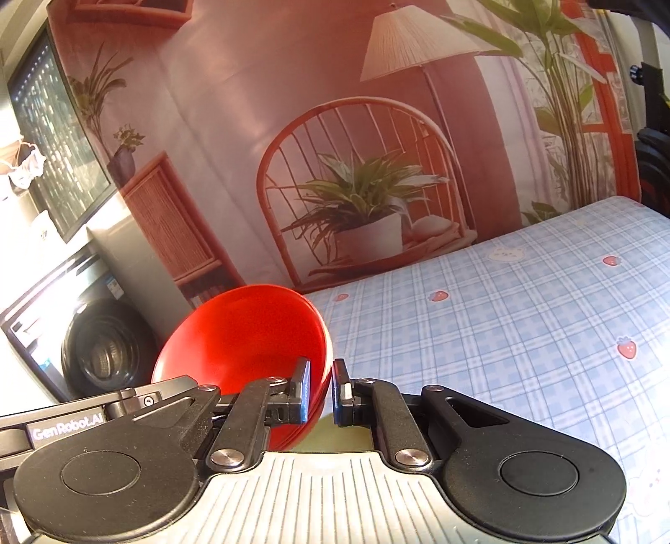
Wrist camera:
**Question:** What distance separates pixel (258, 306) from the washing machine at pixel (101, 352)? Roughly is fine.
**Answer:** 137 cm

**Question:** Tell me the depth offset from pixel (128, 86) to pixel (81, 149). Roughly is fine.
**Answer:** 72 cm

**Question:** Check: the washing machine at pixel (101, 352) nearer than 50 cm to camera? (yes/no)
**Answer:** No

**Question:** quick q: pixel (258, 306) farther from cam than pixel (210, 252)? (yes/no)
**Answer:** No

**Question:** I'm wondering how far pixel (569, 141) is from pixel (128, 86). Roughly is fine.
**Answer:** 98 cm

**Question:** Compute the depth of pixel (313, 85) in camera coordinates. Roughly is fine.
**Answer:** 49 cm

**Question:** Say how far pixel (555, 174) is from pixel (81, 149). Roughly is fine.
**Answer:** 204 cm

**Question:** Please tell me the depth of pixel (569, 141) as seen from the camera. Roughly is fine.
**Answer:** 44 cm

